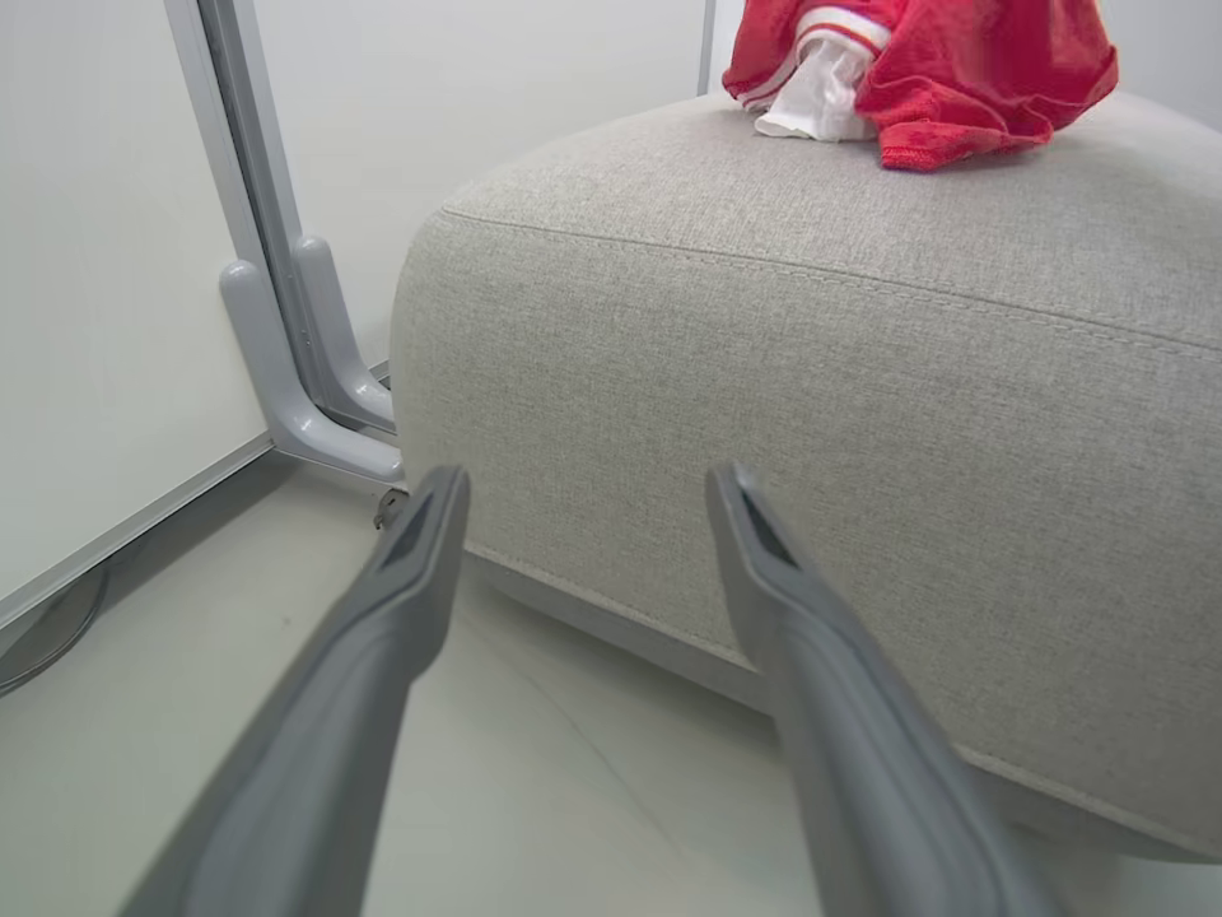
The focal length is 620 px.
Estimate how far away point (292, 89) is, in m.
0.527
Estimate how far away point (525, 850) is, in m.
0.381
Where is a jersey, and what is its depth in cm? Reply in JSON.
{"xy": [936, 77], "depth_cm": 28.7}
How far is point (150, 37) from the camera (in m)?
0.420
